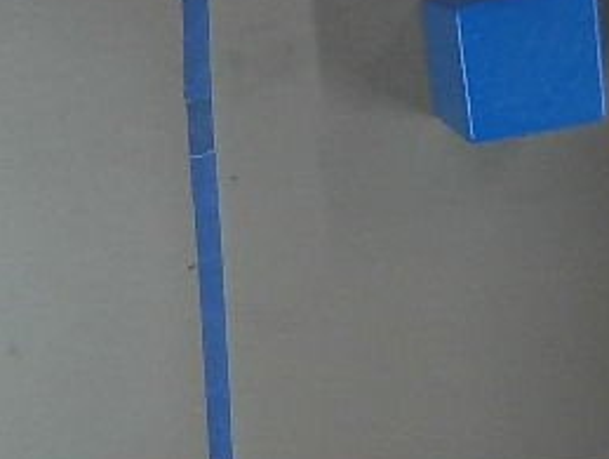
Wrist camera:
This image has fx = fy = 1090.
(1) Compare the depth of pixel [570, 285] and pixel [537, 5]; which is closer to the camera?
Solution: pixel [537, 5]
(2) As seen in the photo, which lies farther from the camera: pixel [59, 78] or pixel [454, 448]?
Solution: pixel [454, 448]
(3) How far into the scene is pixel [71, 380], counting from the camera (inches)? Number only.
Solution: 18
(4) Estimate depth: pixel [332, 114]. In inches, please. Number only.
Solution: 17
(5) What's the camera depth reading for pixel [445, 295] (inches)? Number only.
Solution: 18
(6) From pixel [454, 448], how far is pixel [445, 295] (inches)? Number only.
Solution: 3
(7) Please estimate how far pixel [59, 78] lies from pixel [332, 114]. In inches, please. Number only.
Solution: 4
